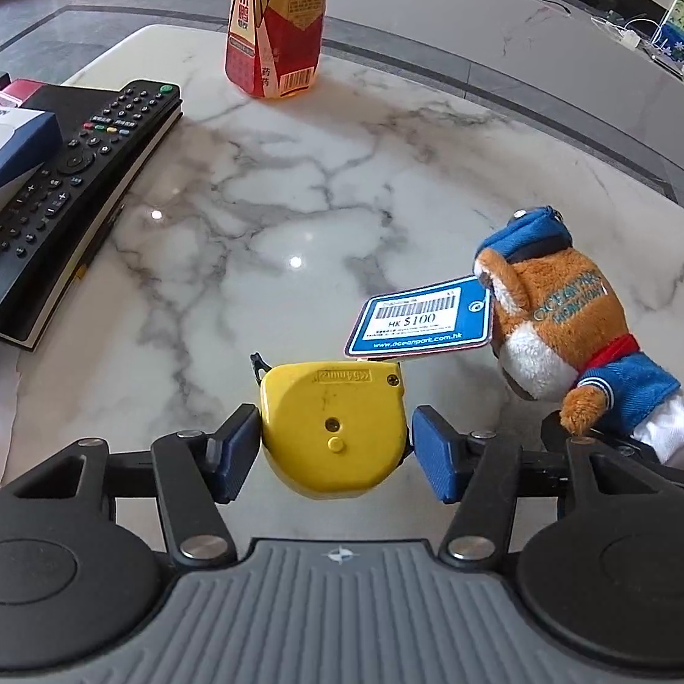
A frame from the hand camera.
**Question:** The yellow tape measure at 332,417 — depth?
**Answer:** 5.1 inches.

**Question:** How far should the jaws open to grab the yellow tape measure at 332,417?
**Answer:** 1.7 inches.

